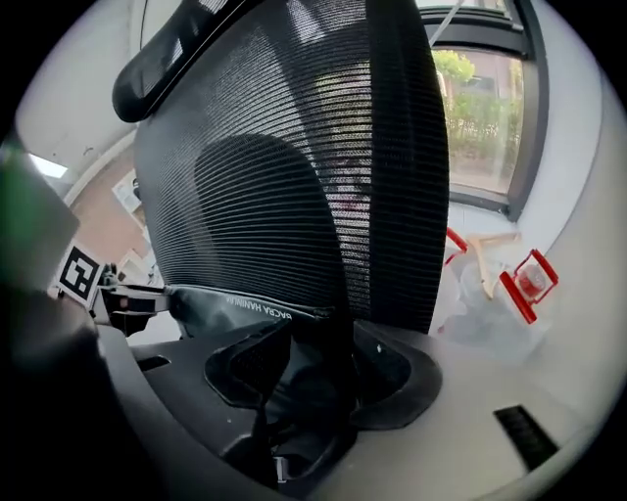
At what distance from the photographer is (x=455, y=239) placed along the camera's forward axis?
28.5 cm

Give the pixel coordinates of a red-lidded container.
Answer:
(525, 284)
